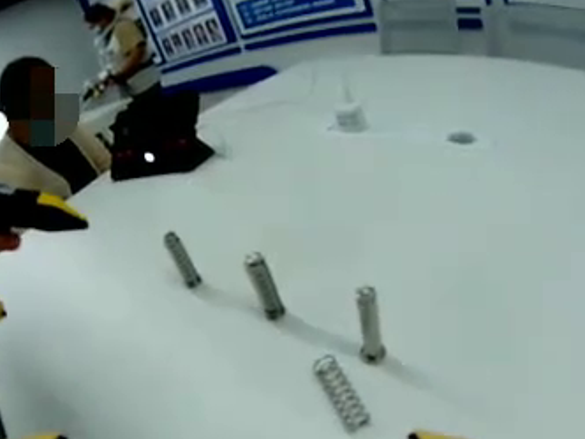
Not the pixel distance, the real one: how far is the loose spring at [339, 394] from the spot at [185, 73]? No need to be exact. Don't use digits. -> Three hundred sixty-six centimetres.
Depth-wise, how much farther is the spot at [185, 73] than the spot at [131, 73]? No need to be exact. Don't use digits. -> One hundred fifteen centimetres.
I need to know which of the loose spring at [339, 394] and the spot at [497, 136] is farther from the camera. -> The spot at [497, 136].
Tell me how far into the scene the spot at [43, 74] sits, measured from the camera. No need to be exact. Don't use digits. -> Seventy-three centimetres.
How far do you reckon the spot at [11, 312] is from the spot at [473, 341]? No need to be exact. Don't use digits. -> Fifty-two centimetres.
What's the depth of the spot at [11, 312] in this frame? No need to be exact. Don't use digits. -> Thirty-eight centimetres.
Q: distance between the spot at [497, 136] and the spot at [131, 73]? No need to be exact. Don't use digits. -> Two hundred thirty-nine centimetres.
